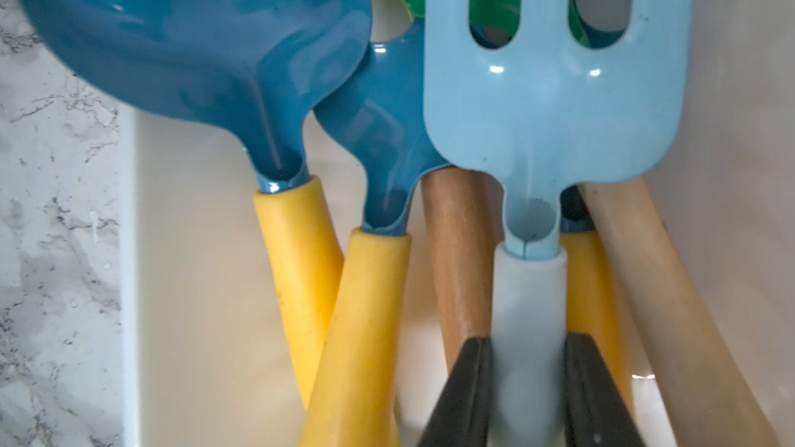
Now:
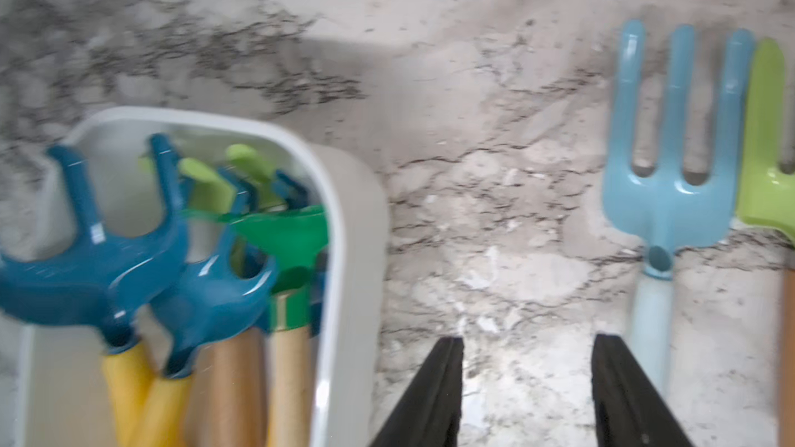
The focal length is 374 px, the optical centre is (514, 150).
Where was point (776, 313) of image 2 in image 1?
out of view
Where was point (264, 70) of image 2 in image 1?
out of view
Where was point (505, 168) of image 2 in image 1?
out of view
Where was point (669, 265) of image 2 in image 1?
moved
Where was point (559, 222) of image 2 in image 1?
out of view
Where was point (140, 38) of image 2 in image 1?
out of view
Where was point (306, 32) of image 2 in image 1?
out of view
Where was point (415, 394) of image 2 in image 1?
on the gripper
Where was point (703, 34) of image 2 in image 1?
out of view
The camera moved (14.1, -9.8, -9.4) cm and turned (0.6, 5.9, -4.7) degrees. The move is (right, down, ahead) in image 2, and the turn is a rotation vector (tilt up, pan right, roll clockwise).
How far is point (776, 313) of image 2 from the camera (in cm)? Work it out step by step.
Same point in image 1: out of view, so can't triangulate
Estimated depth ~ 18.3 cm
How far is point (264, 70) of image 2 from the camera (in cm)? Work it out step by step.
Same point in image 1: out of view, so can't triangulate
Estimated depth ~ 22.5 cm
